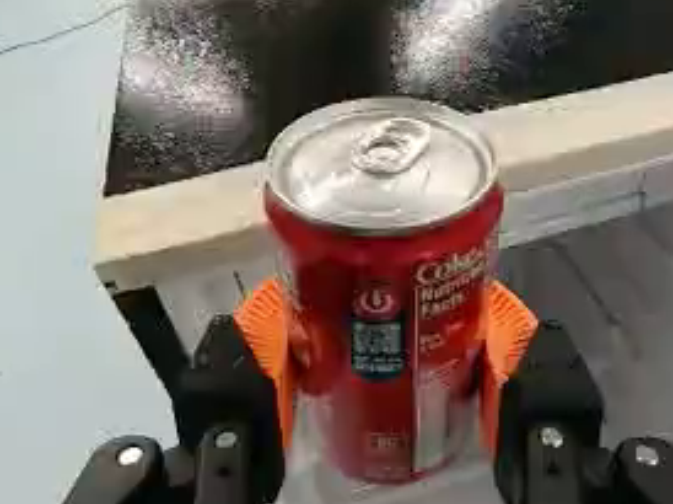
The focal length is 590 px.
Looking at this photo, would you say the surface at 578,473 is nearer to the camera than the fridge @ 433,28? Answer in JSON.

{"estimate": true}

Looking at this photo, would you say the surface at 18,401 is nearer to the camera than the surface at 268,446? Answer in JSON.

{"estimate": false}

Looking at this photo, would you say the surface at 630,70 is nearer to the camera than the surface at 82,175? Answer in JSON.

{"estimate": true}

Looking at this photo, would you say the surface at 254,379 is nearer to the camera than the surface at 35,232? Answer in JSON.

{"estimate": true}

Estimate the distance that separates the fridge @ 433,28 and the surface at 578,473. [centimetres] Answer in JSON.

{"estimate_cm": 35.9}

